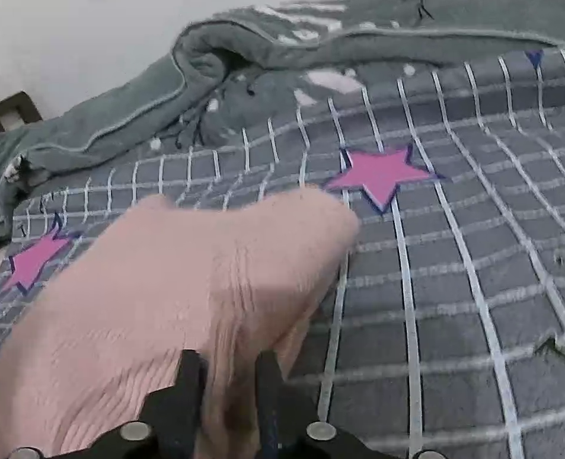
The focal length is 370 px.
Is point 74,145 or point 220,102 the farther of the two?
point 74,145

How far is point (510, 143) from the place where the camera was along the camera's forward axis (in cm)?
31.0

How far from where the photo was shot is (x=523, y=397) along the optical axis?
119mm

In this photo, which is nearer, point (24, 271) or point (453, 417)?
point (453, 417)

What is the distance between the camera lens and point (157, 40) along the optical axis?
84.1 centimetres

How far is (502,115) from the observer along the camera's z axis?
354 mm

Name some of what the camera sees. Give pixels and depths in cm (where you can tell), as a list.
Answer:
- pink garment (160,292)
- cover (487,310): 17.1 cm

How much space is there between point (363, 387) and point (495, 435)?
67mm

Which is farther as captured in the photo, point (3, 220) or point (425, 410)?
point (3, 220)

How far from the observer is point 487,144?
32.6 cm

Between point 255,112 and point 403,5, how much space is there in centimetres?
28.4

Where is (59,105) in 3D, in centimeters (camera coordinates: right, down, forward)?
(-72.5, -44.3, 101.5)

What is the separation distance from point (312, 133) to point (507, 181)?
0.24m

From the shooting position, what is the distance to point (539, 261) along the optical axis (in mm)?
180

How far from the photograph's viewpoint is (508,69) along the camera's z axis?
1.045ft

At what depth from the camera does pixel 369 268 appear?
24.0 cm

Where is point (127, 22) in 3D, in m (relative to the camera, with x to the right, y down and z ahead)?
(-0.391, -0.578, 0.818)

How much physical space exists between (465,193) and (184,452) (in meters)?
0.28
